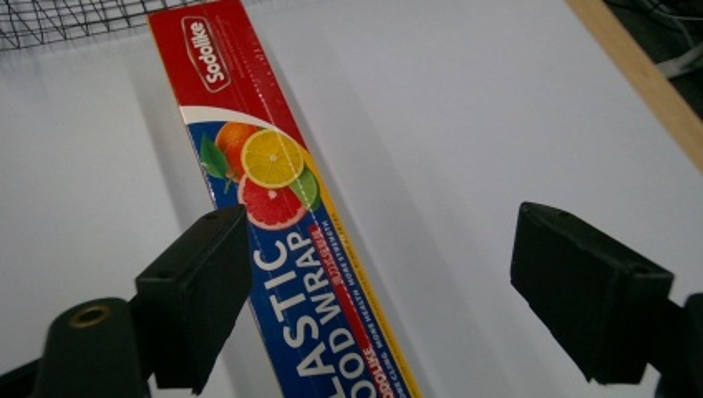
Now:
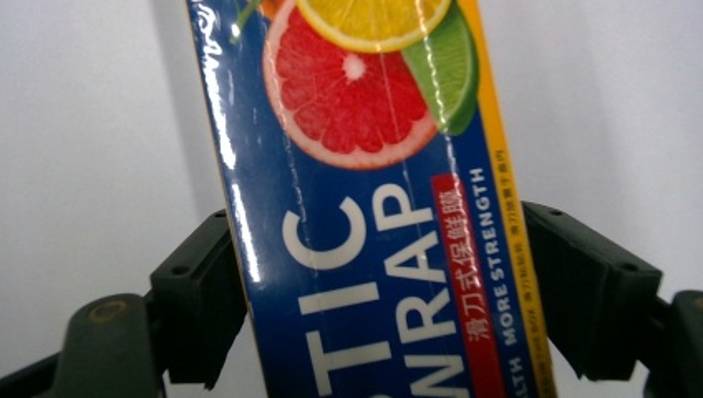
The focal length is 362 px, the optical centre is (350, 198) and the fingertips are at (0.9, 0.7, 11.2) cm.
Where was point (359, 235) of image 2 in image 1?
[284, 253]
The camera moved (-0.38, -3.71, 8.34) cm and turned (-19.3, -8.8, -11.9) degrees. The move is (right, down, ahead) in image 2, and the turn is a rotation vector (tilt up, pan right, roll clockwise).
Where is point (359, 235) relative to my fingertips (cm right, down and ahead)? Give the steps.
In image 1: (284, 253)
Lens distortion: small
With the camera's turn undone = (284, 253) rotated by (19.3, 8.8, 11.9) degrees = (343, 122)
Shift in y = 122 − 235 = -113 px
Pixels from centre = 122 − 198 = -76 px
Depth = (focal length × move down − pixels from centre × move ahead) / shift = (362 × (-3.71) − (-76) × 8.34) / (-113) = (-1343.02 − (-633.84)) / (-113) = -709.18 / (-113) = 6.3 cm
Right of the camera = (x − centre x) × depth / focal length = (359 − 350) × 6.3 / 362 = 0.2 cm
Down from the camera = (y − centre y) × depth / focal length = (235 − 198) × 6.3 / 362 = 0.6 cm
From the fingertips = (right, down, depth) − fingertips = (0.2, 0.6, 6.3) − (0.9, 0.7, 11.2) = (-0.7, -0.1, -4.9) cm
Between the fingers? maybe
